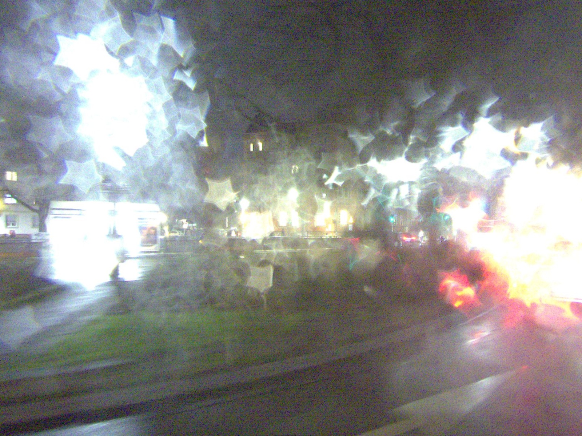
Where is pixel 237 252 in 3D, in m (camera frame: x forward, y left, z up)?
(10.79, 1.62, -1.01)

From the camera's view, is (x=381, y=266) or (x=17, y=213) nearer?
(x=381, y=266)

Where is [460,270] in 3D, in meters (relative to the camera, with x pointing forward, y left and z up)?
(8.55, -4.03, -1.19)

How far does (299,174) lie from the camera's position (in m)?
52.0

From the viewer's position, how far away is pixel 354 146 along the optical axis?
10248 millimetres

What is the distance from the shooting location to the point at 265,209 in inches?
2283

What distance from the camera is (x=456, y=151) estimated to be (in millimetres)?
13852

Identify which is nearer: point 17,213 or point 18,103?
point 18,103

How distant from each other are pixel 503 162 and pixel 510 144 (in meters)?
72.6

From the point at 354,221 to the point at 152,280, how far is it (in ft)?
163

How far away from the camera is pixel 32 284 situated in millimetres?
7477

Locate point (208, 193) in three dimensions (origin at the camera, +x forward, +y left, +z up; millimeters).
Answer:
(6629, 1536, 433)

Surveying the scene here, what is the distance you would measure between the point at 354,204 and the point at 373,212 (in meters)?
45.8

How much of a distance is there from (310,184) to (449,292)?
48513 millimetres

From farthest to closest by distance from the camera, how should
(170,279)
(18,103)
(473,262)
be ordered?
(473,262)
(170,279)
(18,103)

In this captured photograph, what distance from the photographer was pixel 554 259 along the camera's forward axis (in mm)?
6181

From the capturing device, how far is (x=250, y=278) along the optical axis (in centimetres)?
720

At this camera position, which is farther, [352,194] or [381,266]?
[352,194]

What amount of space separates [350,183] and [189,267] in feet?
160

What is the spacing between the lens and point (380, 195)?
417 inches

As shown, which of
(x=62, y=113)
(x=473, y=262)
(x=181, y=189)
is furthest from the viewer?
(x=181, y=189)

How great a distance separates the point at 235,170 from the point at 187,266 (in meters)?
32.7

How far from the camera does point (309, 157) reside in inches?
2197
